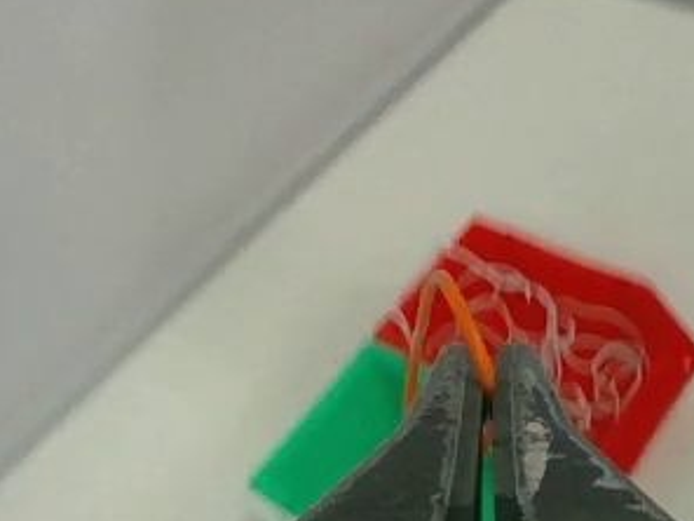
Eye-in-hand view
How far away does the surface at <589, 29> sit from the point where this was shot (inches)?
Roughly 36.7 inches from the viewpoint.
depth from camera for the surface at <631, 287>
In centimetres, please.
Estimated at 63.8 centimetres.
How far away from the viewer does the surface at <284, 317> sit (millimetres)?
I'd estimate 803 millimetres.
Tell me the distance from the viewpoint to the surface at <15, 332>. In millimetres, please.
I'd say 766 millimetres.
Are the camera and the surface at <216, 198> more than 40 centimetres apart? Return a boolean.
True
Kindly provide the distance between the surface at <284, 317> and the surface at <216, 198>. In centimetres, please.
Looks like 12.6 centimetres.
